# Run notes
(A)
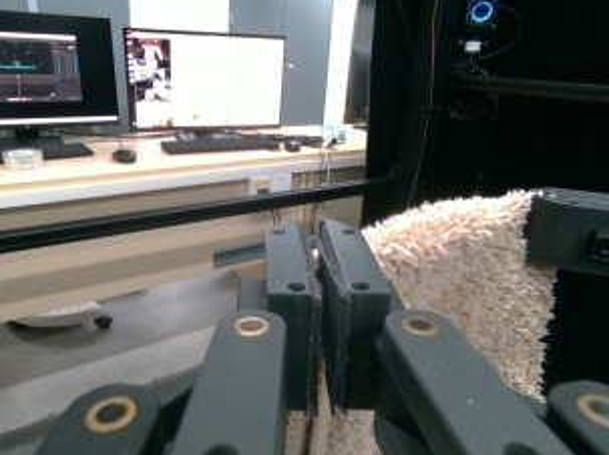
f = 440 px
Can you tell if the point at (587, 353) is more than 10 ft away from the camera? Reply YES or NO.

NO

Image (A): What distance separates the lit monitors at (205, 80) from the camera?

5.3 ft

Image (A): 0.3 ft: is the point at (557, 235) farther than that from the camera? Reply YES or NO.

YES

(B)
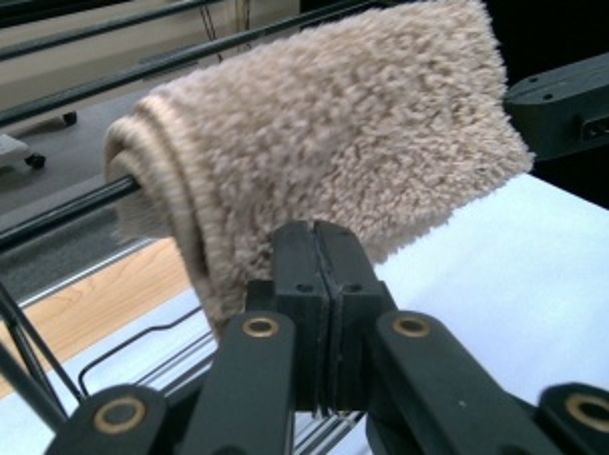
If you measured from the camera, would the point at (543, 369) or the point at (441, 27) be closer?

the point at (441, 27)

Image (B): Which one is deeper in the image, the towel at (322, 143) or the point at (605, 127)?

the point at (605, 127)

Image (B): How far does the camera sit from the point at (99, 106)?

6.3 ft

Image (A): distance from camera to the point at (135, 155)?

4.4 ft

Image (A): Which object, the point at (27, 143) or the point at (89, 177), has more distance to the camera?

the point at (27, 143)

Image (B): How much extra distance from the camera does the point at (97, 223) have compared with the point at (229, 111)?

4.1 ft

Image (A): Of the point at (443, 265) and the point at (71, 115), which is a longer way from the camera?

the point at (71, 115)

